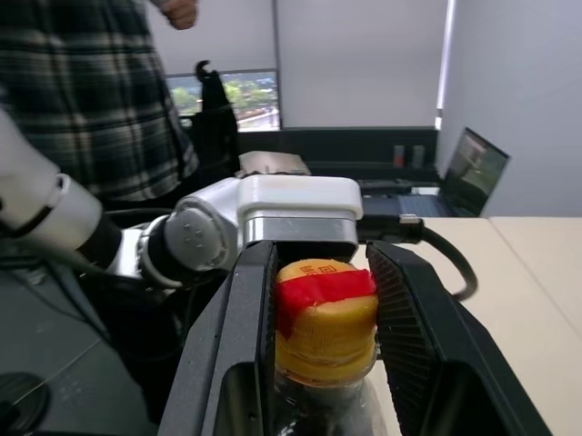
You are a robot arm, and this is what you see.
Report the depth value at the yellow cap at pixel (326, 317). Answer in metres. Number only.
0.085
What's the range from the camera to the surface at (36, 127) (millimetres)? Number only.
529
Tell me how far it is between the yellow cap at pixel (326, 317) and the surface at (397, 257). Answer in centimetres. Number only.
2.2
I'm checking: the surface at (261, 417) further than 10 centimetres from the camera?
No.
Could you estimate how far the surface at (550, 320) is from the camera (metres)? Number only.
0.397
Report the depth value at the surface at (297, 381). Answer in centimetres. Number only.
9.8
